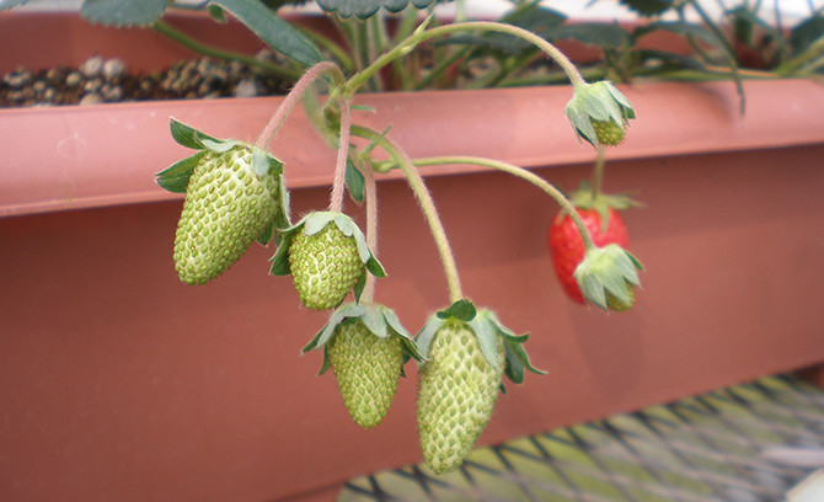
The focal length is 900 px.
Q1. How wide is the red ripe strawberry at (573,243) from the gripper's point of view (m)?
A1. 0.022 m

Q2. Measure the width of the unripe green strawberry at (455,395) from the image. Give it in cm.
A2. 1.6 cm

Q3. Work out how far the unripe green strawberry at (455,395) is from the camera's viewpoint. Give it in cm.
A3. 18.8 cm

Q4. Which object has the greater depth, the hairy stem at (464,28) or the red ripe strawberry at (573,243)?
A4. the red ripe strawberry

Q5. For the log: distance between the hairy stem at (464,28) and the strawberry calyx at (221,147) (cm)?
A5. 6.8 cm

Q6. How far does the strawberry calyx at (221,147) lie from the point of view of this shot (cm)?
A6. 17.6 cm

